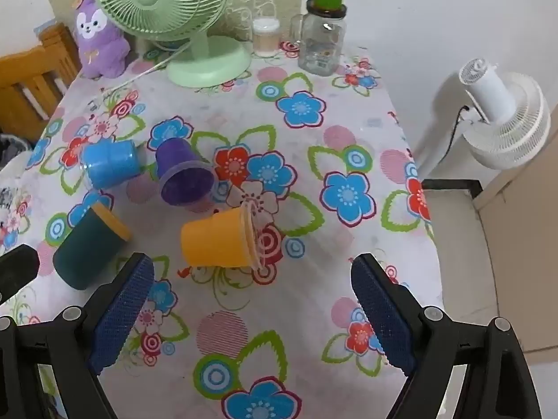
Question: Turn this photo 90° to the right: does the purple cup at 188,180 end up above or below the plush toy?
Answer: Below

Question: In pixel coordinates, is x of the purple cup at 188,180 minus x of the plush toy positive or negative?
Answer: Positive

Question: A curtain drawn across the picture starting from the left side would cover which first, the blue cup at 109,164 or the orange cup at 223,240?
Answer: The blue cup

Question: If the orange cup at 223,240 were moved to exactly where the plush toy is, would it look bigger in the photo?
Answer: No

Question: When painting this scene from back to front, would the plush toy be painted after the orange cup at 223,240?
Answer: No

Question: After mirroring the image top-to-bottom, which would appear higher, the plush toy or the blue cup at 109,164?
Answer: The blue cup

